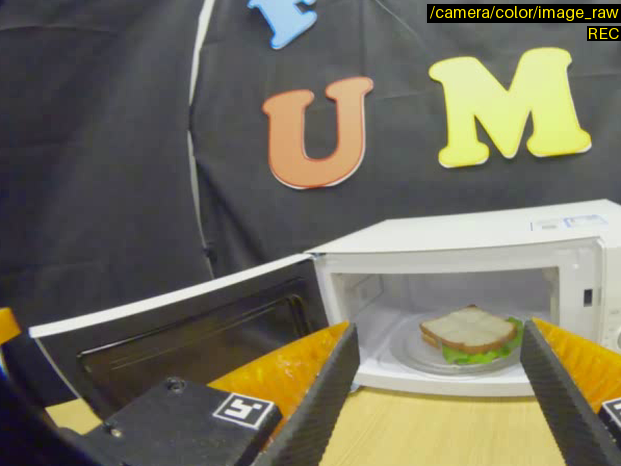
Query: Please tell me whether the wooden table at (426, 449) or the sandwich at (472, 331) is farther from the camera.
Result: Comparing the wooden table at (426, 449) with the sandwich at (472, 331), the object at greater depth is the sandwich.
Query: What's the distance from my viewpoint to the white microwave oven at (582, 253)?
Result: In camera coordinates, the white microwave oven at (582, 253) has a depth of 24.6 centimetres.
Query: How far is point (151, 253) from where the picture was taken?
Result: From where the picture was taken, point (151, 253) is about 100.4 centimetres away.
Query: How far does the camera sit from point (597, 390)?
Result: The distance between the lens and point (597, 390) is 6.4 centimetres.
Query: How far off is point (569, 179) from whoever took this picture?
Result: Point (569, 179) lies at roughly 54.4 centimetres from the camera.
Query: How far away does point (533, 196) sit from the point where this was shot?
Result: The distance between the lens and point (533, 196) is 59.8 centimetres.
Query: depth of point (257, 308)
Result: In this image, the depth of point (257, 308) is roughly 36.5 centimetres.
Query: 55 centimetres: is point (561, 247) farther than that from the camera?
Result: no
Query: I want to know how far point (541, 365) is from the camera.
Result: The distance between the lens and point (541, 365) is 9.6 centimetres.
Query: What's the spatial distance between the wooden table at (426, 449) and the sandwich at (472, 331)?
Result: The Euclidean distance from the wooden table at (426, 449) to the sandwich at (472, 331) measures 21.0 centimetres.
